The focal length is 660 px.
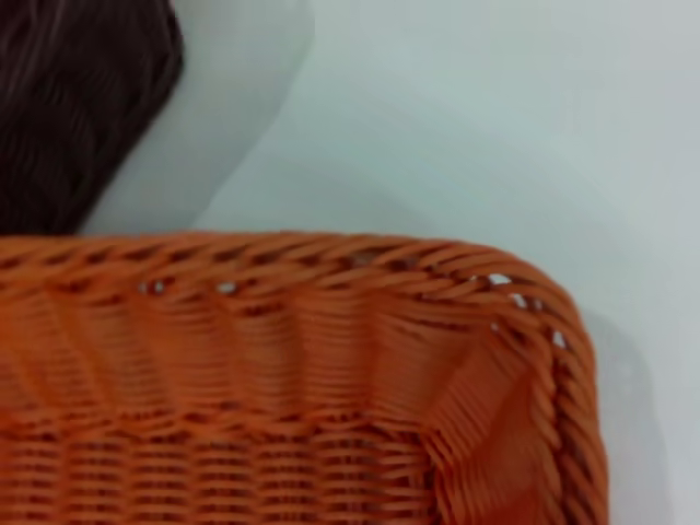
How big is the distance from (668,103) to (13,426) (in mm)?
306

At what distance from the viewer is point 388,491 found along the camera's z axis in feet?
0.812

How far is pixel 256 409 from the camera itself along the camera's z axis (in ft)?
0.829

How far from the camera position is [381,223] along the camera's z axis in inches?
11.47

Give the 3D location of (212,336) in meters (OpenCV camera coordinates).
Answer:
(-0.049, 0.025, 0.226)

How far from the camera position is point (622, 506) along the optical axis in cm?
25.4

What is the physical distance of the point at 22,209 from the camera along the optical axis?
0.825 feet

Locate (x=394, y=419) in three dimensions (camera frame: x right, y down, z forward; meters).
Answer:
(0.014, 0.059, 0.252)

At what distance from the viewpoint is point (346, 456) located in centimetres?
25.3

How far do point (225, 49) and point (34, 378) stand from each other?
0.174 m

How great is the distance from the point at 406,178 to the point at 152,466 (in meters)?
0.158

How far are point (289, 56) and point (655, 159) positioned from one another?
0.567 feet

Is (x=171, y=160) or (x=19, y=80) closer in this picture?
(x=19, y=80)

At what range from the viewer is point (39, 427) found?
26.2 cm

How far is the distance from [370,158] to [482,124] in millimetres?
53

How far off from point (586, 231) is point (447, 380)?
9.9cm

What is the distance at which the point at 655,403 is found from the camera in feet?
0.859

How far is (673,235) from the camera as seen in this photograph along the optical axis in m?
0.279

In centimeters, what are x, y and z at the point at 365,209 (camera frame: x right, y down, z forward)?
(0.4, -2.4, 29.3)

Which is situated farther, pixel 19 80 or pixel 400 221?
pixel 400 221
